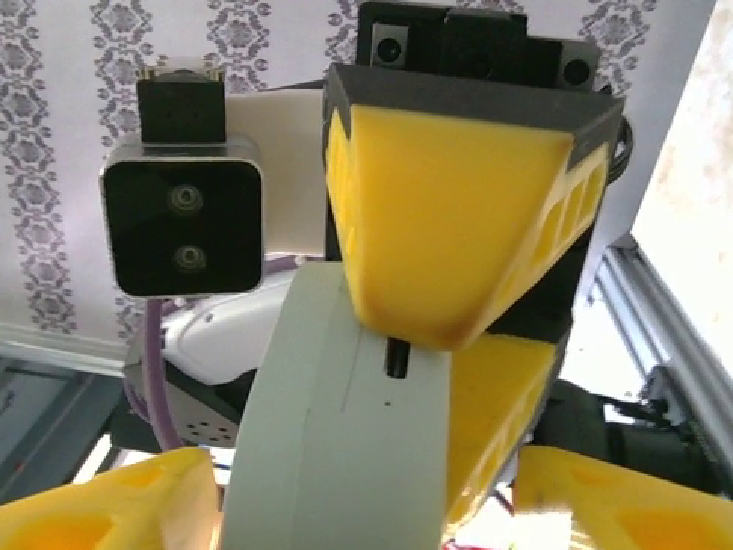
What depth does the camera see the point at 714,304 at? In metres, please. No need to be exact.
Roughly 0.48 metres.
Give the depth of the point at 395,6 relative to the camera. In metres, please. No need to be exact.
Looks like 0.14 metres.
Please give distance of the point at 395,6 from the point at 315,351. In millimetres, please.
About 96 millimetres.
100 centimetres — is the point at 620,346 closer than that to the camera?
yep
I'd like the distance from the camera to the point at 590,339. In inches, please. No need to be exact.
The camera is 29 inches from the point at 590,339.
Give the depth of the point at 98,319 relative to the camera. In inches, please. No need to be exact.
Close to 34 inches.
